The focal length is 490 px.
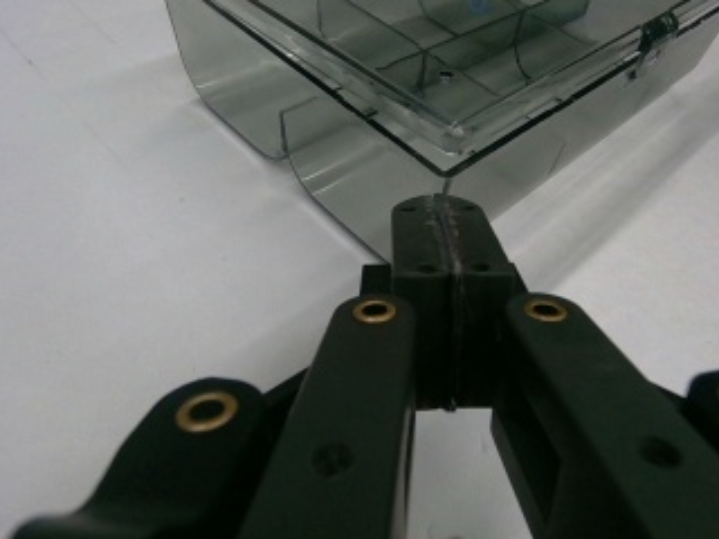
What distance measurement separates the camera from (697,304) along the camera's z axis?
14.3cm

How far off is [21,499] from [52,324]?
42mm

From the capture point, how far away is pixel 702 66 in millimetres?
234

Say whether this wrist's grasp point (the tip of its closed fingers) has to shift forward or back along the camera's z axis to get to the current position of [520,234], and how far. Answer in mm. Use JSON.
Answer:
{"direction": "forward", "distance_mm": 50}

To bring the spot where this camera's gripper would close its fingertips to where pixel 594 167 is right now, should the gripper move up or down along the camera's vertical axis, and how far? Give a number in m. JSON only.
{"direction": "up", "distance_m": 0.035}

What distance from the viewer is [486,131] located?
107mm

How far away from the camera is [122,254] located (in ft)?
0.470

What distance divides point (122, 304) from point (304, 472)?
10.2cm

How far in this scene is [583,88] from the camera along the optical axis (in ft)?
0.416

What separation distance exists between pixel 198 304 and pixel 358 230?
0.049 meters

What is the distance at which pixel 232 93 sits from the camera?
0.161 metres

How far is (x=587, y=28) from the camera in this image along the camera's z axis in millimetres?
233

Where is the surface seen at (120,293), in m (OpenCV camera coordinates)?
(-0.063, 0.006, 0.136)

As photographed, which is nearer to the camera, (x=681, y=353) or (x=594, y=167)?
(x=681, y=353)

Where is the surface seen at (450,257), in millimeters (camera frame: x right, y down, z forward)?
(16, -2, 86)

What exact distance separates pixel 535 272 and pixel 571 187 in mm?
46

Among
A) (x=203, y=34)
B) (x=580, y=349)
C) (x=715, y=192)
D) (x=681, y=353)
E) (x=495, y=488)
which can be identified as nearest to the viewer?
(x=580, y=349)

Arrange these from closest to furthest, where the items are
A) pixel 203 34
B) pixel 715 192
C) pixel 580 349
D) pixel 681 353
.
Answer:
pixel 580 349 → pixel 681 353 → pixel 203 34 → pixel 715 192

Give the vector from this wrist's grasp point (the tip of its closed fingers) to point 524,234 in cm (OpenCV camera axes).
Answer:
(3.9, -0.7, 5.0)

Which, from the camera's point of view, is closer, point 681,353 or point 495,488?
point 495,488

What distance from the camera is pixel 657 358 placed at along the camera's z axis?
13.1cm

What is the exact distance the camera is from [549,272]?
147 mm

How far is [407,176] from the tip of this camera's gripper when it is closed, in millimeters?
17

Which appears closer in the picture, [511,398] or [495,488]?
[511,398]

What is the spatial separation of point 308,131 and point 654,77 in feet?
0.427

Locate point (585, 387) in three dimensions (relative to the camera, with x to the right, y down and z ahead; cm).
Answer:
(2.8, 1.5, 5.8)

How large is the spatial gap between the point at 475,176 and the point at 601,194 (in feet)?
0.280
